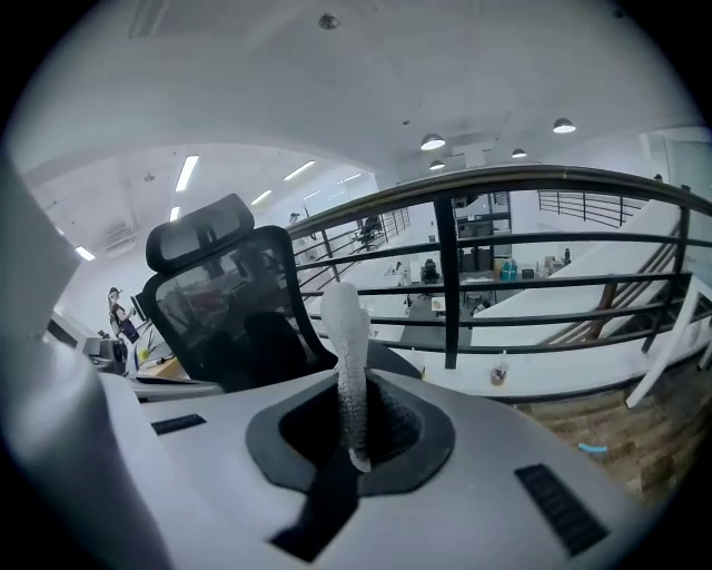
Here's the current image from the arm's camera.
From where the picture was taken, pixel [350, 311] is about 0.11 meters away.
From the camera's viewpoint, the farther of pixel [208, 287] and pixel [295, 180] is pixel [295, 180].
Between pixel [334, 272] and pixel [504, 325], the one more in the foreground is pixel [504, 325].
